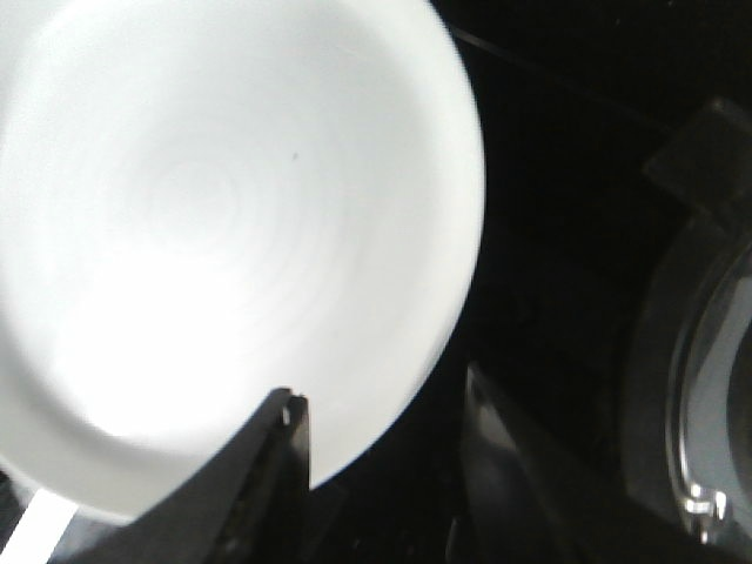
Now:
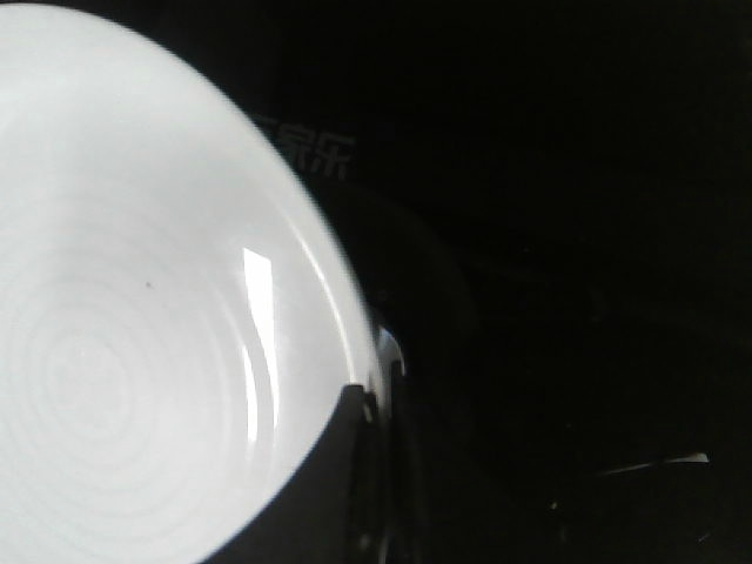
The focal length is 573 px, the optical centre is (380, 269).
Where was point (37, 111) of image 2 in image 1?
out of view
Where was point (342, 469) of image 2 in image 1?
on the gripper
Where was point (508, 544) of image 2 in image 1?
on the gripper
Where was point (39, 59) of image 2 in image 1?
out of view
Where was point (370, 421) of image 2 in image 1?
on the gripper
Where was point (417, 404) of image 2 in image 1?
on the gripper
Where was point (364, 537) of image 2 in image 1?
on the gripper
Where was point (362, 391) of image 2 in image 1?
on the gripper
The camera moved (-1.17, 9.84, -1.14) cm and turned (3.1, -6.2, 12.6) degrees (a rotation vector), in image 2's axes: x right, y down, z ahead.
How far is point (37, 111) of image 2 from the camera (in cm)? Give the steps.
Same point in image 1: out of view, so can't triangulate
Depth by eye ~ 13.9 cm
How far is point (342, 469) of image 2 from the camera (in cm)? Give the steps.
Same point in image 1: it moves with the camera, so can't triangulate
Depth by eye ~ 7.7 cm
